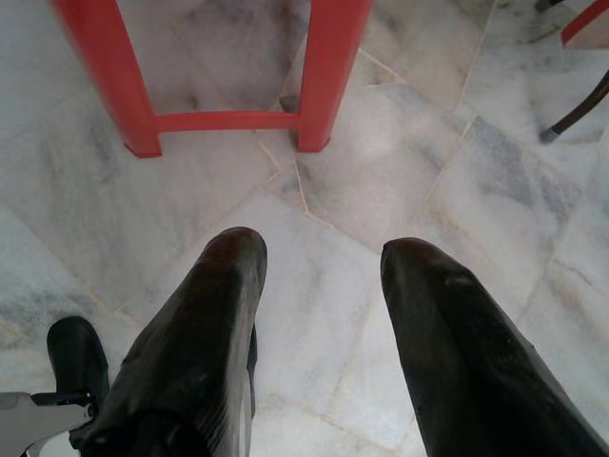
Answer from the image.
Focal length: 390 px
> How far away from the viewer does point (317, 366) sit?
65.1 cm
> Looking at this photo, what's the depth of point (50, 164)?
61.9 cm
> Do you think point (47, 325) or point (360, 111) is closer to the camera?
Point (47, 325)
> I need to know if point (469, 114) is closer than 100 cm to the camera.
Yep
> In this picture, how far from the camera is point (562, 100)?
78.5 cm
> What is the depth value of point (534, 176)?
75.5 cm
